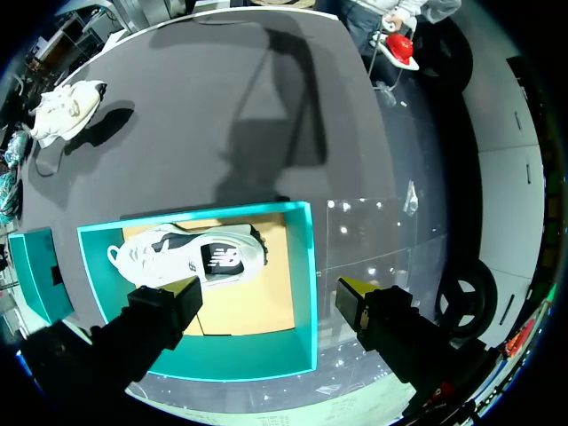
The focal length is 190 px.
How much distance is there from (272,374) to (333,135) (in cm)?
48.3

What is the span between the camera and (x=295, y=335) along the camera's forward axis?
1.125ft

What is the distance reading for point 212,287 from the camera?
25.4 cm

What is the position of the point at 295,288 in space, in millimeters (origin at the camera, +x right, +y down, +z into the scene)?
(33, 138, 319)

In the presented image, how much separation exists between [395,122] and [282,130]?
142.8 centimetres

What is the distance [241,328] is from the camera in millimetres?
351

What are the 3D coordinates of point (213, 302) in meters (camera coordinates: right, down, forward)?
(-0.133, 0.186, 0.341)

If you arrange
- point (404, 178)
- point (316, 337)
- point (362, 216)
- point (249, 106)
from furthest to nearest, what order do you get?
point (404, 178) > point (362, 216) > point (249, 106) > point (316, 337)

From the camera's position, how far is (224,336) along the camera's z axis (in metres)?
0.34

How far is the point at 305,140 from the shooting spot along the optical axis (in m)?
0.36

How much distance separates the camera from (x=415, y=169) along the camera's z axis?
49.55 inches

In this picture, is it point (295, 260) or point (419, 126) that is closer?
point (295, 260)

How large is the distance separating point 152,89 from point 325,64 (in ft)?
1.42

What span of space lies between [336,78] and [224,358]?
671 millimetres

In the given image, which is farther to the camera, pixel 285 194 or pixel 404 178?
pixel 404 178

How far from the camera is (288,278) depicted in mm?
363

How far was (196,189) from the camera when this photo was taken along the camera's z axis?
333 millimetres

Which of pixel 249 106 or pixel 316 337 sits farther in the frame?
pixel 249 106

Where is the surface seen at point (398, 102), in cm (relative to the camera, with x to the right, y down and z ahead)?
(108.3, -98.9, 121.6)

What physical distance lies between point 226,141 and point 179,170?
0.357 feet

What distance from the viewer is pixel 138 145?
1.006 ft

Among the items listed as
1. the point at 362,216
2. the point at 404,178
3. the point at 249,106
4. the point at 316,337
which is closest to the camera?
the point at 316,337

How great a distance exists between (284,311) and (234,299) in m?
0.11
